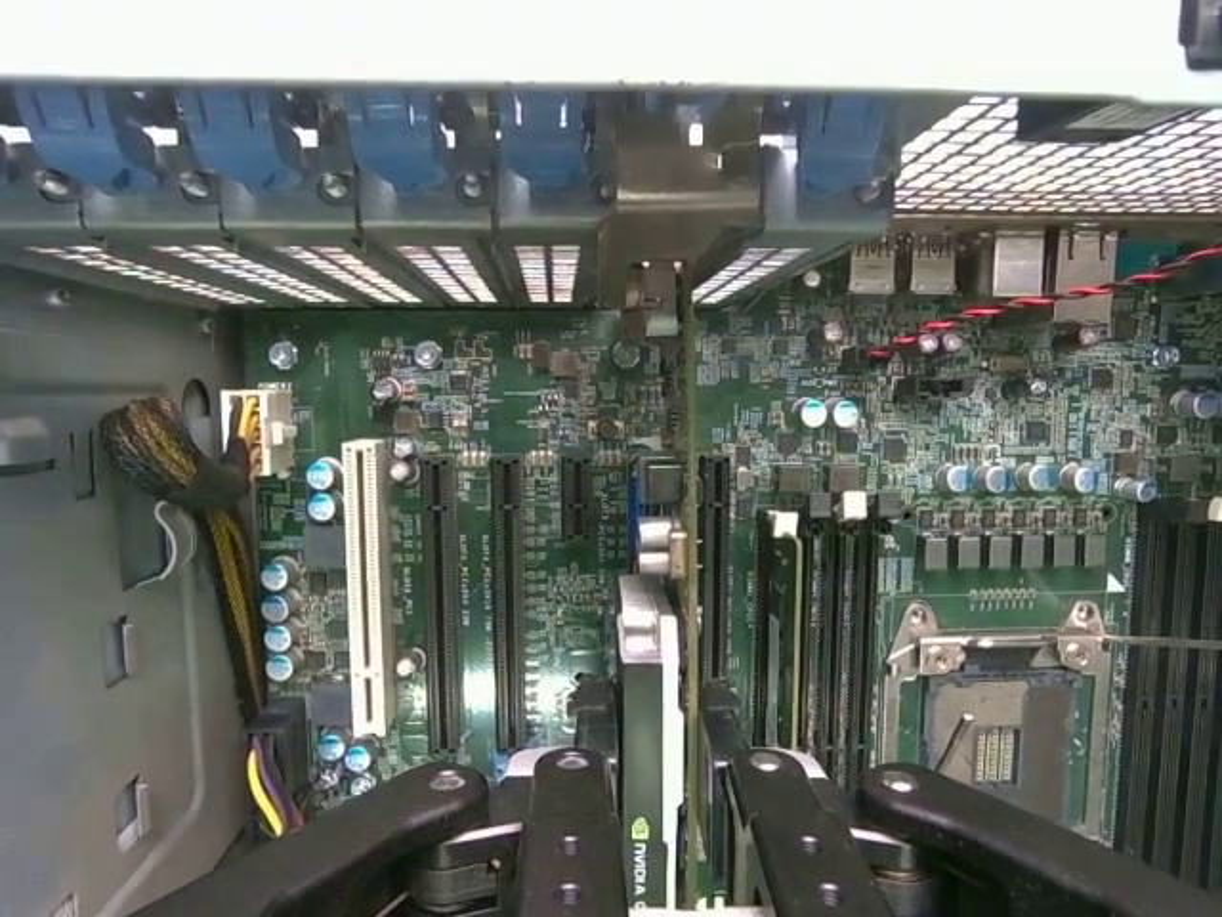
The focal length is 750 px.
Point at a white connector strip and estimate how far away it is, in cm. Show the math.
Pixel: (367, 516)
Edges: (364, 439), (374, 733)
Size in pixels = √((374 - 364)² + (733 - 439)²) = 294 px
True size ≈ 8.5 cm
Depth = focal length × true size / size in pixels = 750 × 8.5 / 294 = 21.7 cm
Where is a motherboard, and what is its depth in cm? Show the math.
Pixel: (919, 514)
Edges: (258, 517), (1131, 555)
Size in pixels = √((1131 - 258)² + (555 - 517)²) = 874 px
True size ≈ 27.6 cm
Depth = focal length × true size / size in pixels = 750 × 27.6 / 874 = 23.7 cm
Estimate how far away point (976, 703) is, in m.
0.241
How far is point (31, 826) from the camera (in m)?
0.141
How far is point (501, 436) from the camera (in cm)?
22.5
